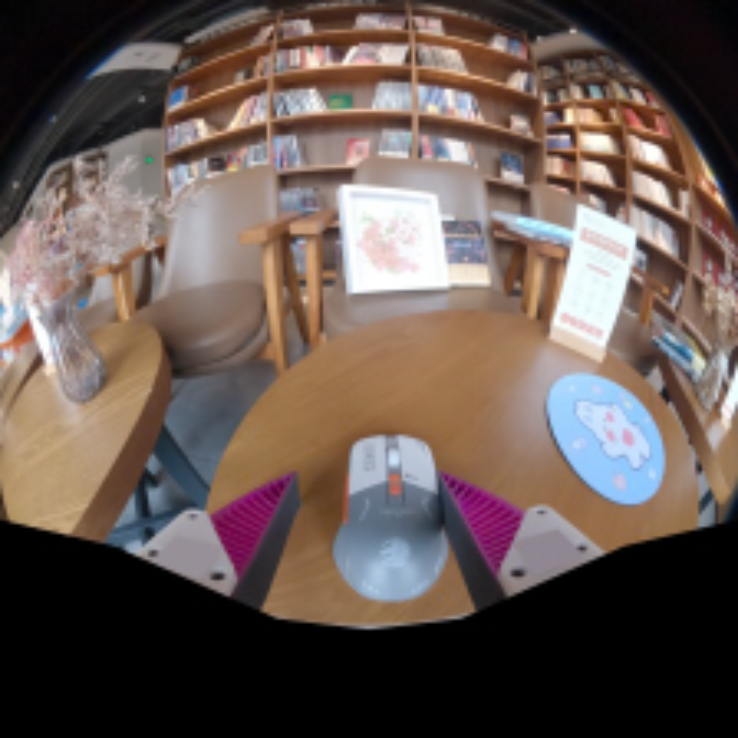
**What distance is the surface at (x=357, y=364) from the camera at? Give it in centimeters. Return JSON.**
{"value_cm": 32.8}

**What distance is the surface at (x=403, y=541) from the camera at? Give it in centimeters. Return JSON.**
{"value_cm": 13.2}

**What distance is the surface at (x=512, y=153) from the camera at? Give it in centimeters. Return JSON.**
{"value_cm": 141.5}

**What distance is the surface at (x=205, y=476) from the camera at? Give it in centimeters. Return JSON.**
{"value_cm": 74.9}

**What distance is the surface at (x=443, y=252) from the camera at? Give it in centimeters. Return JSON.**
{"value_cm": 73.9}

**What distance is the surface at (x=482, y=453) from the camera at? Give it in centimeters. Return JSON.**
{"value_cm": 22.8}

